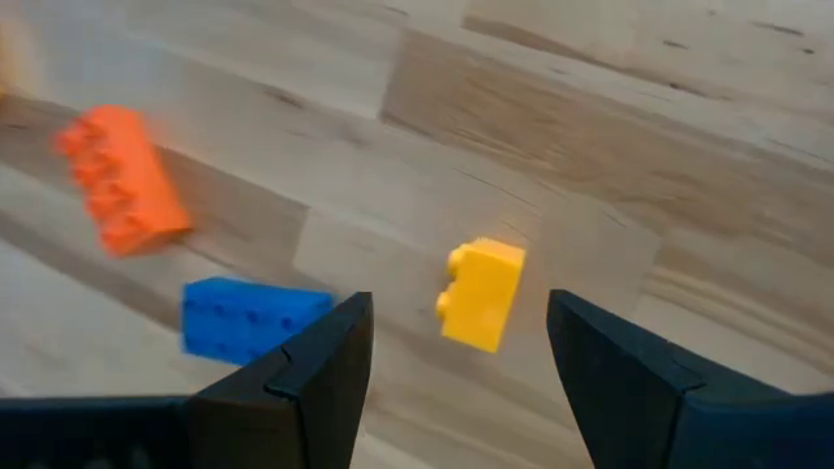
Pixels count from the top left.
To reach the red-orange block at (124, 176) starting at the tiny yellow block at (481, 293), which would be the wrong way to move in the image, right or left?
right
If the blue block at (248, 319) is dragged toward the tiny yellow block at (481, 293), which side of the blue block at (248, 319) trails, right or left?
left
When adding a border on one side to centre the red-orange block at (124, 176), which side is left without a border, right or left?
right
